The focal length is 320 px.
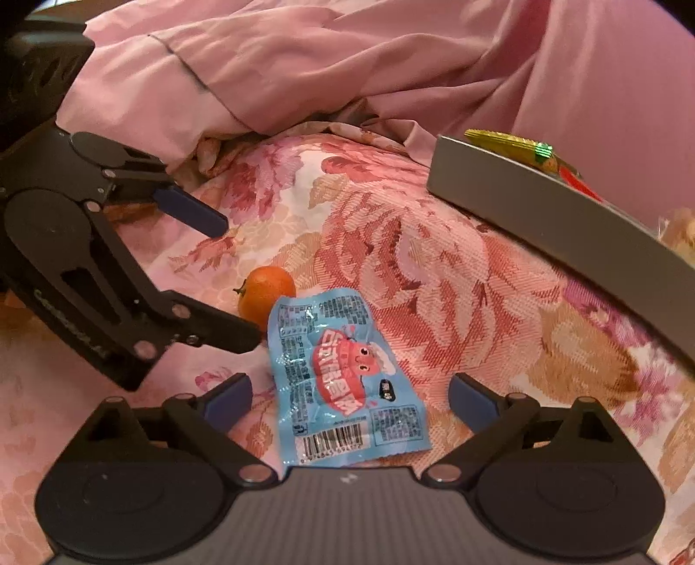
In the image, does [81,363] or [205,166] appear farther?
[205,166]

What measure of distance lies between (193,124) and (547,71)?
14.84 inches

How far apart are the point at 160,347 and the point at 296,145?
8.39 inches

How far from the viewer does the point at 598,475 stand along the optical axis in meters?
0.043

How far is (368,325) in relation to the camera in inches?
6.28

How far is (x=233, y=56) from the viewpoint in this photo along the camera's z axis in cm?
20.9

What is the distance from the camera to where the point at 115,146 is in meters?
0.140

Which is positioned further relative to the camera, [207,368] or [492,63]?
[492,63]

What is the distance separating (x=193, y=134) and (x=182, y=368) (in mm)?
196

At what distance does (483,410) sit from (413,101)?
1.005 ft

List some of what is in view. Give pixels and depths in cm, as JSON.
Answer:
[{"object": "tray", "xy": [543, 209], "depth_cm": 13.3}, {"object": "orange", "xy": [267, 298], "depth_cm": 16.0}]

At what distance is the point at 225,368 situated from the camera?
0.495 feet

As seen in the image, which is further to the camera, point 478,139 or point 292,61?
point 292,61

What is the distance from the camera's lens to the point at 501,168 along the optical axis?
143 mm

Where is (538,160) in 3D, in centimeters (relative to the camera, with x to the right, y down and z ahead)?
(10.6, -8.0, 14.6)

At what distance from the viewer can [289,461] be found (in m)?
0.115

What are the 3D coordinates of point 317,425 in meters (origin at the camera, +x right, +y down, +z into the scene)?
(-0.013, 0.050, 0.123)

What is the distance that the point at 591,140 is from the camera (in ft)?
0.830
